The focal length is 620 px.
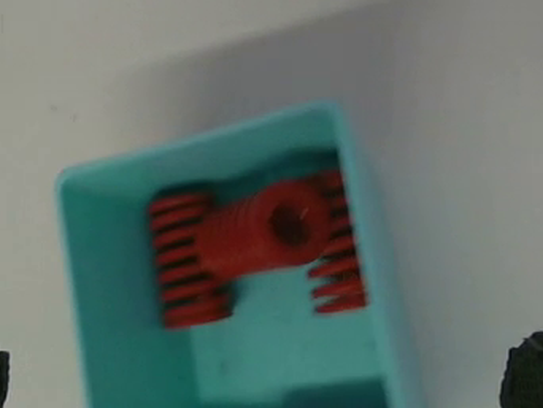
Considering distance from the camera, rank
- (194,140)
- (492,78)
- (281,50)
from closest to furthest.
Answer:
(194,140), (492,78), (281,50)

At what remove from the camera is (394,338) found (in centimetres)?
21.2

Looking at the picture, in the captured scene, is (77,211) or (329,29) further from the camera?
(329,29)

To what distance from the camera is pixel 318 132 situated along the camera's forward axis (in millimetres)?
225

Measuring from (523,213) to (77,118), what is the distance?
20.9 centimetres

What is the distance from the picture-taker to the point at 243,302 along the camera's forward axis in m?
0.27

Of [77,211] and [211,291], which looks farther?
[211,291]

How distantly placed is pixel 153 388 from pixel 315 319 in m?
0.07

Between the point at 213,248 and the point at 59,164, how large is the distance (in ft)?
0.36

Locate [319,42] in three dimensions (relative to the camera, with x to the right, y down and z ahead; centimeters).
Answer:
(2.1, -7.0, 26.6)

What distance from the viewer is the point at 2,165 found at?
12.59 inches

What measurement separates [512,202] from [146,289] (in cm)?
14.9

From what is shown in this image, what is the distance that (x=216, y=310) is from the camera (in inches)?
10.26

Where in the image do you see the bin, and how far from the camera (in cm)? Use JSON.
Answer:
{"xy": [96, 370], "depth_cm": 22.5}

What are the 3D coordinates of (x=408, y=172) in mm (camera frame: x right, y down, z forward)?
(55, -13, 253)

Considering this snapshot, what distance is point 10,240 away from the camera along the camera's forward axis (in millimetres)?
317

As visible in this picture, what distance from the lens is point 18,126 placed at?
0.32 metres

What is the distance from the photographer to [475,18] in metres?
0.24
